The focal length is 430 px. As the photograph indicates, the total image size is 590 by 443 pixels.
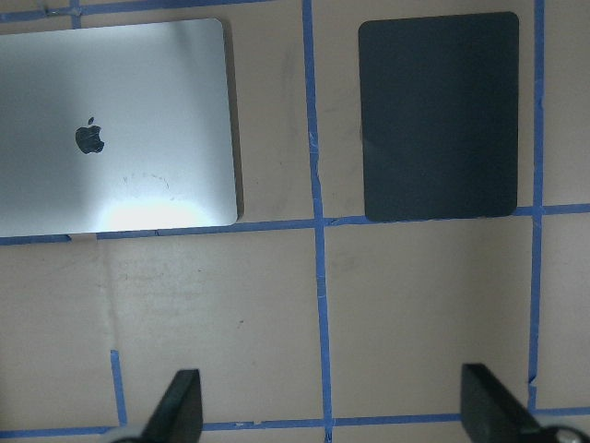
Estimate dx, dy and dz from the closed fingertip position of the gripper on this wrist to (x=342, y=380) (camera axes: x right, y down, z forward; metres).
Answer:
(0.041, 0.128, 0.342)

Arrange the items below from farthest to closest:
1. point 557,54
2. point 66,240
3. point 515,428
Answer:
point 66,240 → point 557,54 → point 515,428

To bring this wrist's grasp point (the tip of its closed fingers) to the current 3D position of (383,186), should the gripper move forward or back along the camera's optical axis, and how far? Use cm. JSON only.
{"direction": "forward", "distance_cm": 30.5}

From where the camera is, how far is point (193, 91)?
44.8 centimetres

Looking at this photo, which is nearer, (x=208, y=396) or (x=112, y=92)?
(x=112, y=92)

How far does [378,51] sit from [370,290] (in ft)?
0.843

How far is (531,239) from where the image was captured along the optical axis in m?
0.471

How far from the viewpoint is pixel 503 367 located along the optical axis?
0.495 metres

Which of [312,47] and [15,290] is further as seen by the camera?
[15,290]

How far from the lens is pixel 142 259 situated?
1.591ft

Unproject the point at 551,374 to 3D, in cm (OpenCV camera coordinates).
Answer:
(29.5, 17.7, 49.5)

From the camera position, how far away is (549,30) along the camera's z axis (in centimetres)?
43.7

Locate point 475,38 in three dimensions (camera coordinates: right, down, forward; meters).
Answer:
(0.183, -0.188, 0.438)

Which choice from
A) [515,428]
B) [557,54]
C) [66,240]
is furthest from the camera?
[66,240]

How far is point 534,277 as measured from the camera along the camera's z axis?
47.8 cm

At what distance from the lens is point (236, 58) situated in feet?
1.473

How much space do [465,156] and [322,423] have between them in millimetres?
347

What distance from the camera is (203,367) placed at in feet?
1.651

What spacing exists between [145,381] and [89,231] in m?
0.189

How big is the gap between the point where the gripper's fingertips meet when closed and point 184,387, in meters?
0.055

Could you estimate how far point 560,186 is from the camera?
46.2cm

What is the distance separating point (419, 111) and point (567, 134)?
0.523ft

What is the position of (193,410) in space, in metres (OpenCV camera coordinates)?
(-0.033, 0.060, 0.135)

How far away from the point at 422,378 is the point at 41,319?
449mm

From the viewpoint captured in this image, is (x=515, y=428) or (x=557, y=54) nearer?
(x=515, y=428)

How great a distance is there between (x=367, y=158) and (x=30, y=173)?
36.5cm

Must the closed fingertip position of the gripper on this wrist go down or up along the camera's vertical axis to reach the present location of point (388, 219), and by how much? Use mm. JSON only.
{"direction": "up", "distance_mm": 60}
